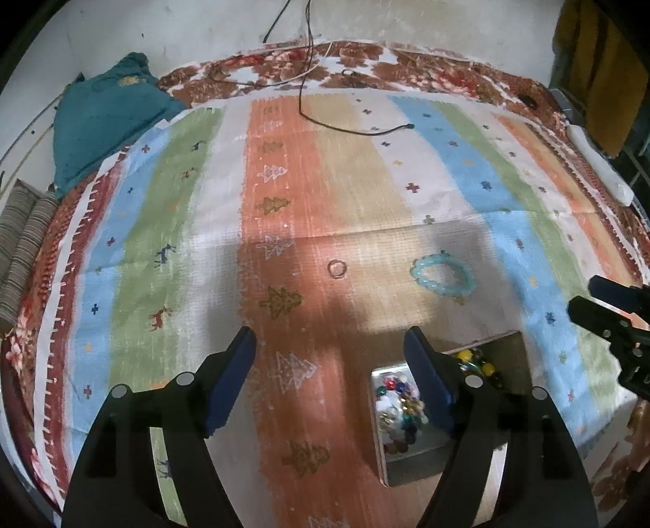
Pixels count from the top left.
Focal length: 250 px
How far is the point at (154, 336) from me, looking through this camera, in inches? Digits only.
8.3
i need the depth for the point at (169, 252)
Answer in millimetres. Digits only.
259
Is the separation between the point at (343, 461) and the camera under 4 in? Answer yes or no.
no
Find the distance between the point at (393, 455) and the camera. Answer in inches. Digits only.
6.6
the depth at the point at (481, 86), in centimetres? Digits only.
56.9
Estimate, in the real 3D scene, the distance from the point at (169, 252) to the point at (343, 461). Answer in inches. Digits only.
11.4
